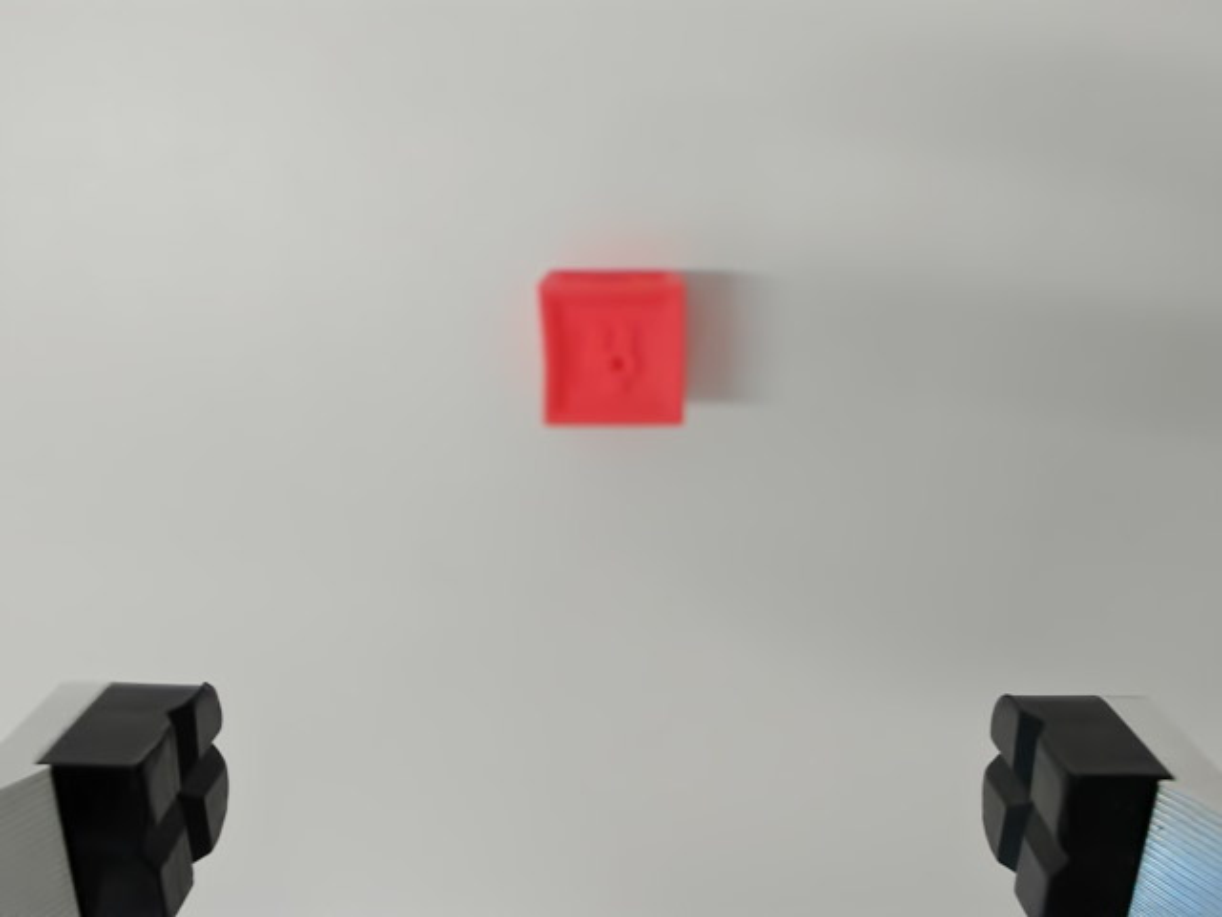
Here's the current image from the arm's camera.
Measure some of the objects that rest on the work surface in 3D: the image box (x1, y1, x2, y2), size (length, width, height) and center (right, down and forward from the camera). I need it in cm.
1. red cube: [540, 271, 685, 424], [5.4, 5.3, 5.0], [0.2, -4.6, 38.0] cm

